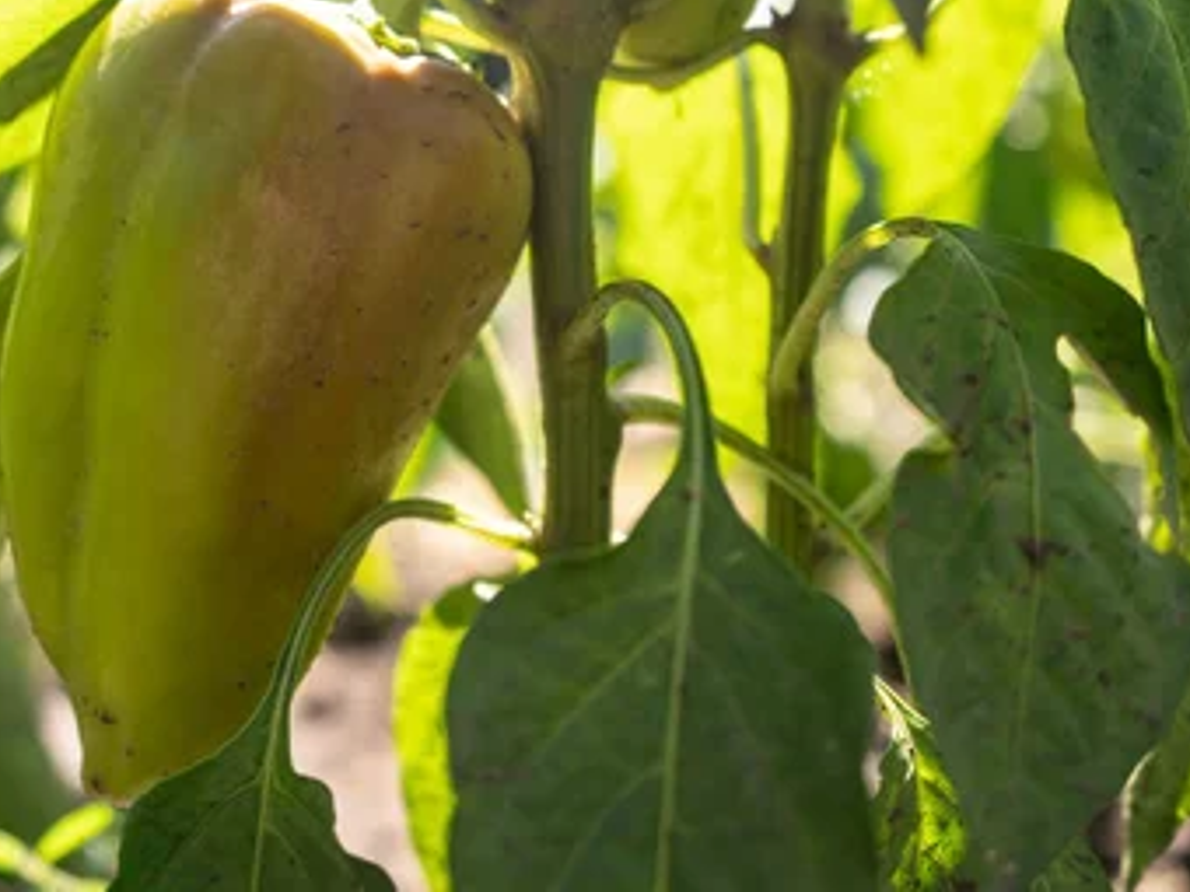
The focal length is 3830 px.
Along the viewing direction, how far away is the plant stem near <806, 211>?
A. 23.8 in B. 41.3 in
A
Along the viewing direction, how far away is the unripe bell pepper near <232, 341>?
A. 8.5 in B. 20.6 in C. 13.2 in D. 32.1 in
B
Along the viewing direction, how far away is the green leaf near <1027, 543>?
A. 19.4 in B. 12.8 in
A
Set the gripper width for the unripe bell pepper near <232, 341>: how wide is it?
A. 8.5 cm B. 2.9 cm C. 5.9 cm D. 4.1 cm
C
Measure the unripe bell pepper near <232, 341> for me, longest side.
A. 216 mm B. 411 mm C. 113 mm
C
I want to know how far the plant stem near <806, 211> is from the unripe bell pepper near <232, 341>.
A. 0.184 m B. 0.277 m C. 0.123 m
C
